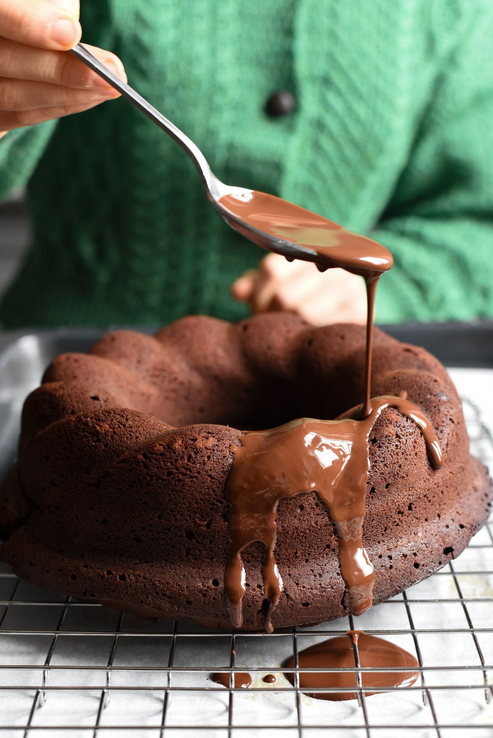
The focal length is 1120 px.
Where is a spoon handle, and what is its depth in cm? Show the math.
Pixel: (147, 111)
Edges: (77, 45), (215, 178)
Size in pixels = √((215 − 77)² + (178 − 45)²) = 192 px
Real size ≈ 8.0 cm
Depth = focal length × real size ÷ size in pixels = 1120 × 8.0 ÷ 192 = 46.7 cm
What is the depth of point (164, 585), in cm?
47.3
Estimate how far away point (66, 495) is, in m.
0.50
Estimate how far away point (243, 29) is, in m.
0.69
